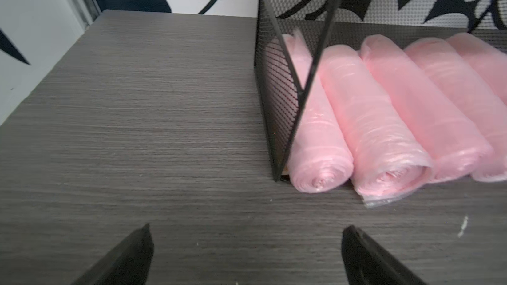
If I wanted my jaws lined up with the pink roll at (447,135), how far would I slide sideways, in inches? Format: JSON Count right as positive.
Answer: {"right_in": 5.8}
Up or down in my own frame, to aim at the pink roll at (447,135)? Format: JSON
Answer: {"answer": "up"}
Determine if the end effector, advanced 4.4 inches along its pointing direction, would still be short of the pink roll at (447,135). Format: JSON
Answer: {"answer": false}
